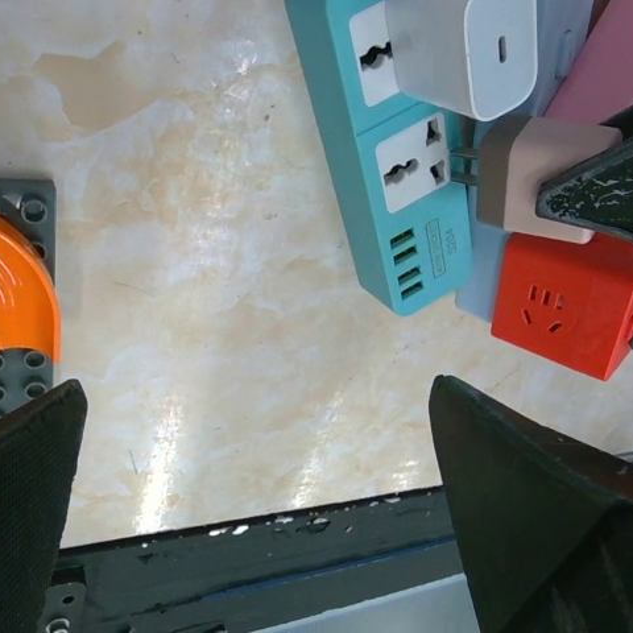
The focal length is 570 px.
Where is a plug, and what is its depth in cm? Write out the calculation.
Pixel: (463, 40)
Endpoints: (396, 60), (537, 60)
Size in the image = 537 - 396 = 141 px
Real size ~ 4.6 cm
Distance from the camera = focal length * real size / size in the image = 570 * 4.6 / 141 = 18.6 cm
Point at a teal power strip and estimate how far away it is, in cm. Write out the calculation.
Pixel: (389, 135)
Endpoints: (328, 162), (459, 128)
Size in the image = sqrt((459 - 328)**2 + (162 - 128)**2) = 135 px
Real size ~ 5.7 cm
Distance from the camera = focal length * real size / size in the image = 570 * 5.7 / 135 = 24.1 cm
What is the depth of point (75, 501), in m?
0.301
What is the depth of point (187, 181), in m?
0.236
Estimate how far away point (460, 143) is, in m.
0.245
